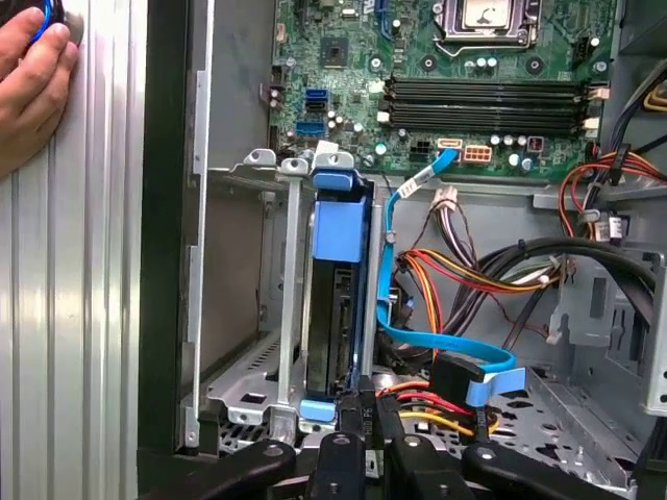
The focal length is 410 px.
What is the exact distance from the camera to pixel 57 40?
1.115ft

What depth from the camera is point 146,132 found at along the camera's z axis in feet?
0.59

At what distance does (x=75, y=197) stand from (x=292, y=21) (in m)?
0.25

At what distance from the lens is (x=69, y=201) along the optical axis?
38.3cm

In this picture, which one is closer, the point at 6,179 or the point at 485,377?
the point at 485,377

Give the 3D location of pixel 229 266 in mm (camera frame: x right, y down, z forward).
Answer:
(-71, 7, 281)

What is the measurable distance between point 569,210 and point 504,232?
0.05 metres

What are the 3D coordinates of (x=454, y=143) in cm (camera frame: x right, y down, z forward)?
(8.9, -8.2, 30.2)

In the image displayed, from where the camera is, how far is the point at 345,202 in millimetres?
189

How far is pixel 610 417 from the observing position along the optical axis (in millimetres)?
257

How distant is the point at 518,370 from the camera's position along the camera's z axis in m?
0.14

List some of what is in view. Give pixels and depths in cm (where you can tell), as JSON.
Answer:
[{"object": "blue cable", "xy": [440, 342]}, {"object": "disk", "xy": [338, 241], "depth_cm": 18.7}]

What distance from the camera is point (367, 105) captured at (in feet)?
1.04

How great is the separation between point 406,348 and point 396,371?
17 mm

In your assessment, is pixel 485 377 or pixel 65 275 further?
pixel 65 275

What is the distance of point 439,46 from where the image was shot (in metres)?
0.30

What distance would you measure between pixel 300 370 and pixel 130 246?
24.8 cm

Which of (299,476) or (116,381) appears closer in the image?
(299,476)
